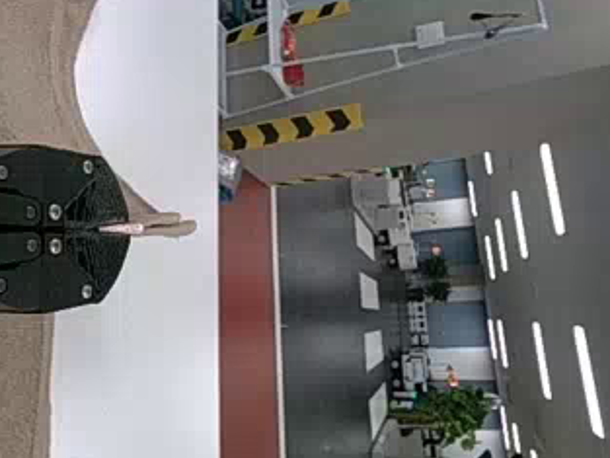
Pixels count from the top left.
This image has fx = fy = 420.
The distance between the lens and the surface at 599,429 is 516.4 centimetres.
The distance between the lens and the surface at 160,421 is 37.3 centimetres.
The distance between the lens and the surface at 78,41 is 30.9 centimetres.
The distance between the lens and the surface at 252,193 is 291.7 centimetres.
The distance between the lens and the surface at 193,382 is 42.8 centimetres.
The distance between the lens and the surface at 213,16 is 55.8 centimetres.
